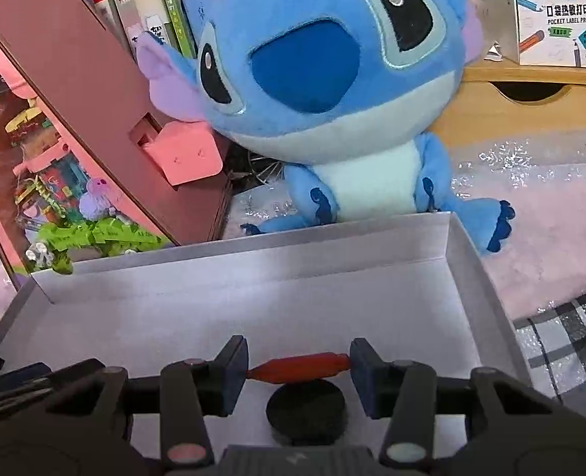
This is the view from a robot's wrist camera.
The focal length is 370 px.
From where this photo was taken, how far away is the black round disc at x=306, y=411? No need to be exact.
I'd say 14cm.
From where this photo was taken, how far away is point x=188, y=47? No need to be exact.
I'd say 28cm.
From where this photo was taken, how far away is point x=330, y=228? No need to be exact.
I'd say 20cm.
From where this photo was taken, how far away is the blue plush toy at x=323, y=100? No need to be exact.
I'd say 15cm.
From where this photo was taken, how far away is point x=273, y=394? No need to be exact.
I'd say 15cm.
